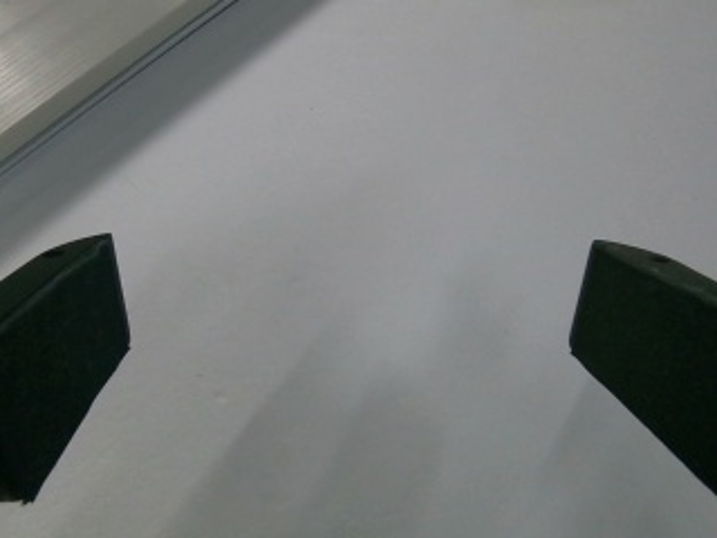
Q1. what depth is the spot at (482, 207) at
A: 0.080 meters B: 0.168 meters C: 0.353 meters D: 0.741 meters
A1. B

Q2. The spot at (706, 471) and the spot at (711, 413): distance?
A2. 0.008 meters

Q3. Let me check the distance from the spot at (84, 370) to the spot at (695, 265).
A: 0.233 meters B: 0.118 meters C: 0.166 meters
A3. C

